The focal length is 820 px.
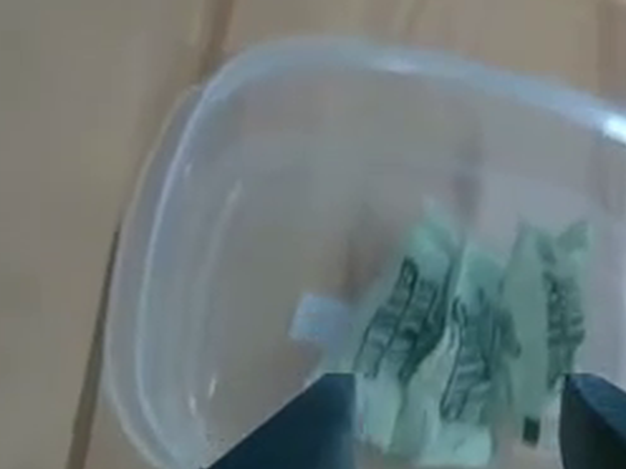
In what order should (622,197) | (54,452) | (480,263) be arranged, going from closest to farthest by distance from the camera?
(54,452) < (480,263) < (622,197)

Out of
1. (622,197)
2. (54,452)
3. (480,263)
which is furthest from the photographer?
(622,197)

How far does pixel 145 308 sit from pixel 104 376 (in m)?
0.02

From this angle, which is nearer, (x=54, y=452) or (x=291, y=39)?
(x=54, y=452)

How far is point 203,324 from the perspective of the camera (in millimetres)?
191

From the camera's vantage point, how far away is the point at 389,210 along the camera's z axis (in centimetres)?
20.8

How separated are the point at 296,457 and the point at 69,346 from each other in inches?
4.58

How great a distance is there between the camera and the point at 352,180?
0.21 meters

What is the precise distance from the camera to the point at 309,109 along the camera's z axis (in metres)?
0.21

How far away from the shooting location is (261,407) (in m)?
0.19

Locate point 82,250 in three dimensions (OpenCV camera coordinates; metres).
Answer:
(-0.051, 0.004, 0.190)

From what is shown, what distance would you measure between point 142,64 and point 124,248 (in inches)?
1.79

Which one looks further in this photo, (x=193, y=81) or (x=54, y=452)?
(x=193, y=81)

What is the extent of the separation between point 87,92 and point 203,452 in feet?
0.29

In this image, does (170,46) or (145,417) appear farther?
(170,46)

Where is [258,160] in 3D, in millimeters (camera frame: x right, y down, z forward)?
(-13, -18, 204)

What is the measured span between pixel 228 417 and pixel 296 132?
0.07 m

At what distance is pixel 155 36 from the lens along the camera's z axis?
0.681ft

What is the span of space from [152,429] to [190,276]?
0.04 m

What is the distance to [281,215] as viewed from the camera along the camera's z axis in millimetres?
201

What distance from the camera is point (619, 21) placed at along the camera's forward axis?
23.8 centimetres

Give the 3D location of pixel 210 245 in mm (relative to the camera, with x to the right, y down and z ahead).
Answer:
(-23, 3, 196)

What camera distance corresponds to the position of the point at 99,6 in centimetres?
20.7
